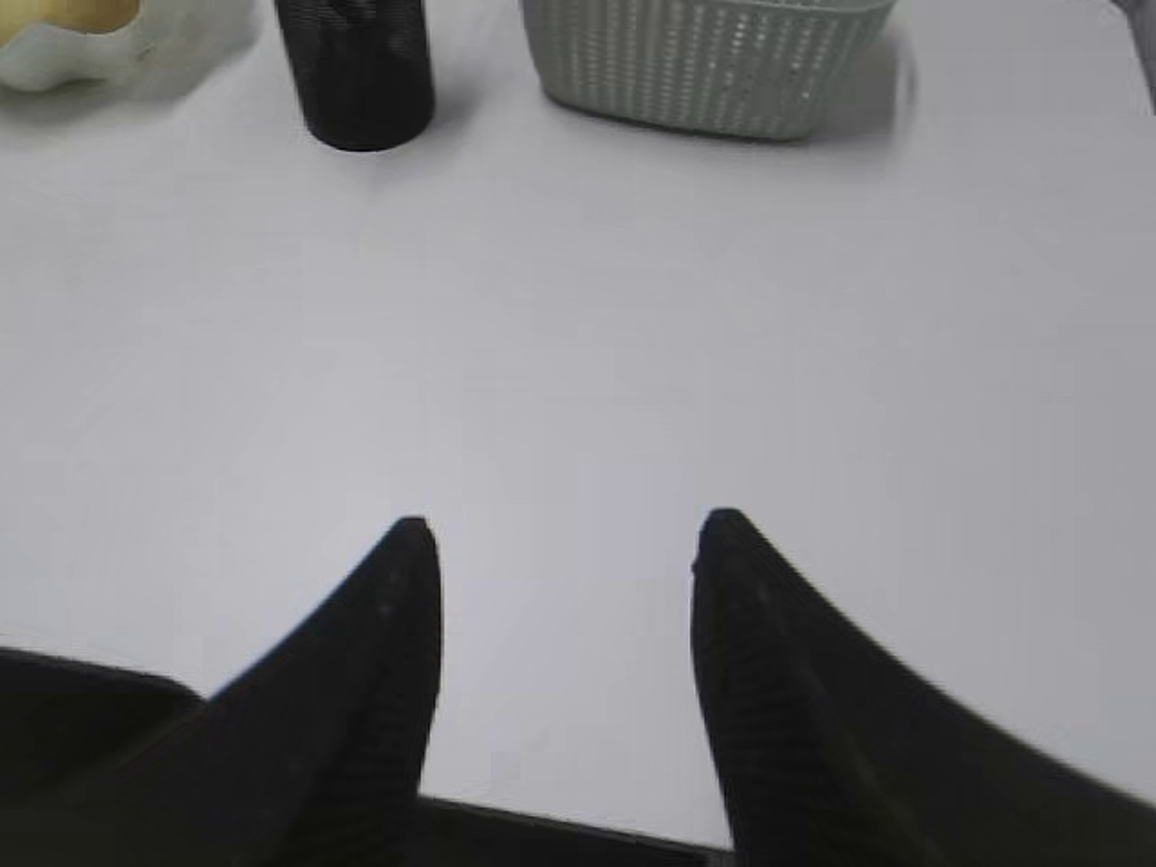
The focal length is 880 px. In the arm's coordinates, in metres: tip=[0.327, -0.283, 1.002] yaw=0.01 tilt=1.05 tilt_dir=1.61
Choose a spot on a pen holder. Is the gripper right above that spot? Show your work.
Pen holder: pixel (354, 71)
Where the gripper would land: (592, 856)
Offset right in the picture ≈ -0.110 m
Offset up in the picture ≈ 0.353 m
Picture right, in the arm's axes = (cos(yaw), sin(yaw)) = (cos(0.01), sin(0.01)) = (1.000, 0.010)
Picture up, in the arm's axes = (-sin(yaw), cos(yaw)) = (-0.010, 1.000)
Move = offset right × picture right + offset up × picture up = -0.110 × (1.000, 0.010) + 0.353 × (-0.010, 1.000) = (-0.114, 0.352) m
New position = tip + move = (0.327, -0.283) + (-0.114, 0.352) = (0.213, 0.069) m
Distance to move = √((-0.114)² + 0.352²) = 0.370 m
Lined up (within 0.02 m)? 0.370 ≥ 0.02, so no
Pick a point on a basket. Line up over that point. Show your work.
Basket: pixel (705, 64)
Where the gripper would land: (592, 856)
Offset right in the picture ≈ 0.068 m
Offset up in the picture ≈ 0.355 m
Picture right, in the arm's axes = (cos(yaw), sin(yaw)) = (cos(0.01), sin(0.01)) = (1.000, 0.010)
Picture up, in the arm's axes = (-sin(yaw), cos(yaw)) = (-0.010, 1.000)
Move = offset right × picture right + offset up × picture up = 0.068 × (1.000, 0.010) + 0.355 × (-0.010, 1.000) = (0.064, 0.356) m
New position = tip + move = (0.327, -0.283) + (0.064, 0.356) = (0.391, 0.073) m
Distance to move = √(0.064² + 0.356²) = 0.362 m
Lined up before moving (within 0.02 m)? 0.362 ≥ 0.02, so no
